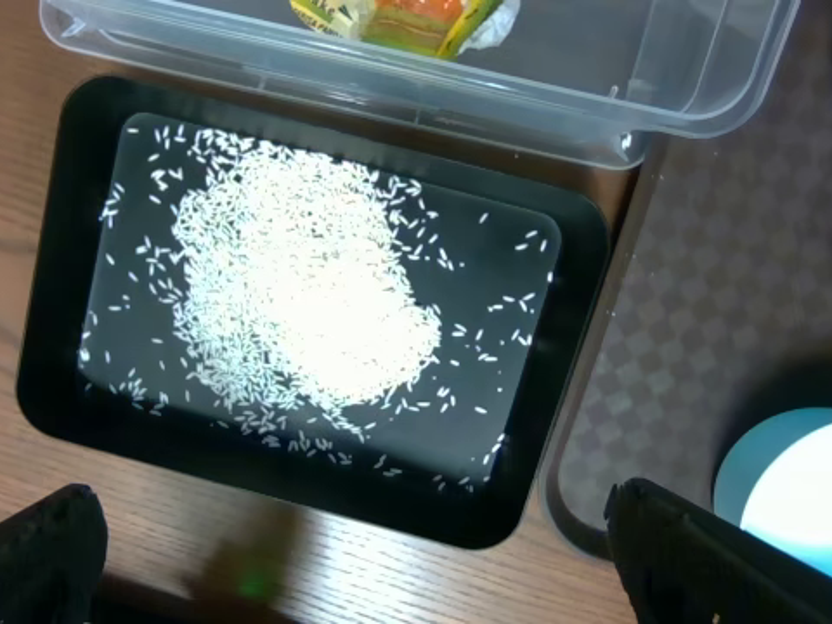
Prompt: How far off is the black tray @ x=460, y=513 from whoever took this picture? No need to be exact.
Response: 32 cm

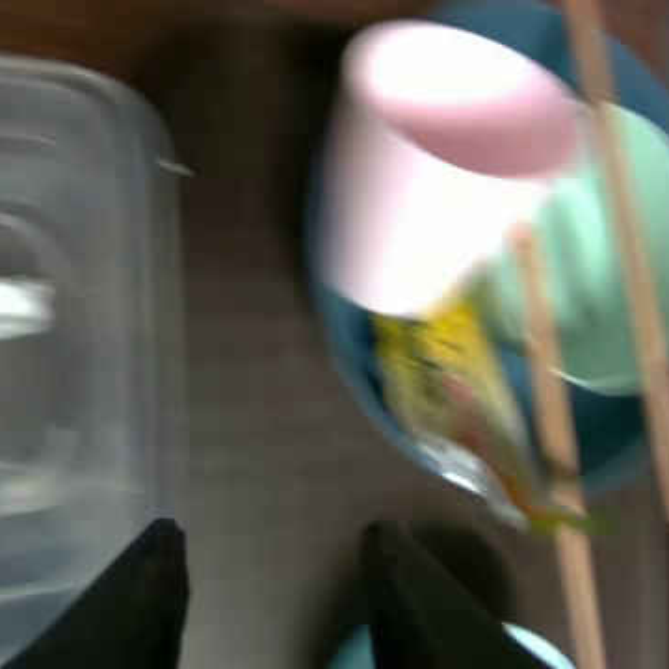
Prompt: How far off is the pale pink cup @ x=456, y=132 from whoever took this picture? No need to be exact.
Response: 19 cm

